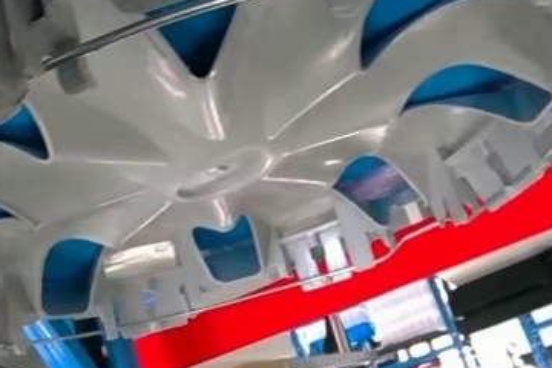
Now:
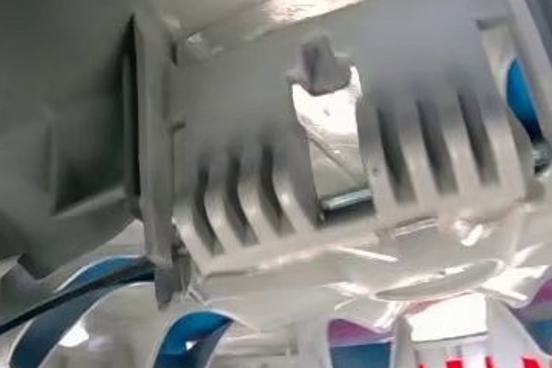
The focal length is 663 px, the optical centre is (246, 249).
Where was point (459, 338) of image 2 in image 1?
[314, 226]
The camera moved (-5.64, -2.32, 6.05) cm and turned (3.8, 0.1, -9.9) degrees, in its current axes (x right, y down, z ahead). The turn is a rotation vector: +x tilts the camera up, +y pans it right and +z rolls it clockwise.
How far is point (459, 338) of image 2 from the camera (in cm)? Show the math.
Same point in image 1: (314, 226)
Lens distortion: small
Corrected for the turn = (314, 226) rotated by (-3.8, -0.1, 9.9) degrees = (312, 282)
Shift in x = 312 - 459 = -147 px
Pixels from centre = 312 - 246 = 66 px
Depth = (focal length * move right - pixels from centre * move ahead) / shift = (663 * (-5.64) - 66 * 6.05) / (-147) = (-3739.32 - 399.3) / (-147) = -4138.62 / (-147) = 28.2 cm
